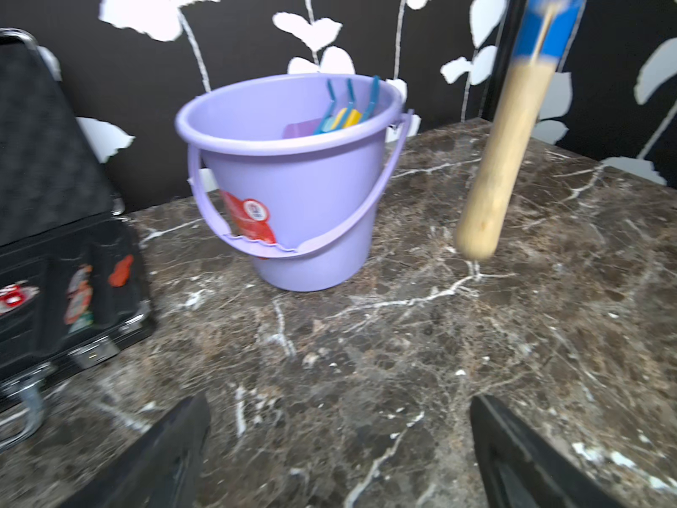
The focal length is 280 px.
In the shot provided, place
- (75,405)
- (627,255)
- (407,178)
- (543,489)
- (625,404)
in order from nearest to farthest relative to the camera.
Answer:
1. (543,489)
2. (625,404)
3. (75,405)
4. (627,255)
5. (407,178)

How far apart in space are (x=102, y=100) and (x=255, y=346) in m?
0.414

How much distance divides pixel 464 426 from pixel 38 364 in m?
0.359

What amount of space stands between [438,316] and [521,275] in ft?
0.399

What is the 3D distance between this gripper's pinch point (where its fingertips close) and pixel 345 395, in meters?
0.167

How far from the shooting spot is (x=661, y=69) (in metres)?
0.474

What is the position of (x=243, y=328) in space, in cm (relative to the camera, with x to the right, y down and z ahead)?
(-10.1, 7.3, 30.3)

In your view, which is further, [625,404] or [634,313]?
[634,313]

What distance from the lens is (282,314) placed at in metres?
0.314

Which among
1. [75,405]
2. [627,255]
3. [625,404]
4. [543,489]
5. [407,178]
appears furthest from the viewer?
[407,178]

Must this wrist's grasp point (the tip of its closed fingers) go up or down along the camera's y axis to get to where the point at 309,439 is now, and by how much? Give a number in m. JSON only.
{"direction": "down", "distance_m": 0.088}

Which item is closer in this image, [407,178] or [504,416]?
[504,416]

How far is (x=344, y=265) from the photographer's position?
0.316 m

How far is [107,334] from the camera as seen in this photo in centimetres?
26.5

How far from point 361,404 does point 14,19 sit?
56.8 centimetres

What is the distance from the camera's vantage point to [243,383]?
0.261m

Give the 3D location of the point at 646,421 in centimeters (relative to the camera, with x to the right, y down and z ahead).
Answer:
(23.9, 12.1, 22.4)

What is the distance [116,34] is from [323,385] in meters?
0.501

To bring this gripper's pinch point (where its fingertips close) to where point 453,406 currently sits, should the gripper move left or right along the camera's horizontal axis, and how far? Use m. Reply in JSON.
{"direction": "right", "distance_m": 0.095}

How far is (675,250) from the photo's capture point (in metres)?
0.351

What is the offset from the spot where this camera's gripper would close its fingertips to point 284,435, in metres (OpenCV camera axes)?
(-0.042, 0.087, 0.133)

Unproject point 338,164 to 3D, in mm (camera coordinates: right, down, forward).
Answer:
(0, -67, 225)

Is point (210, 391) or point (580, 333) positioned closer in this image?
point (210, 391)

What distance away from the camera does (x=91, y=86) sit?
396 millimetres

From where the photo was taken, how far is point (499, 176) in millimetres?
135

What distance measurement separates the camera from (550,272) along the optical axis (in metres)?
0.336

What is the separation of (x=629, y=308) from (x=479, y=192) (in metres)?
0.290
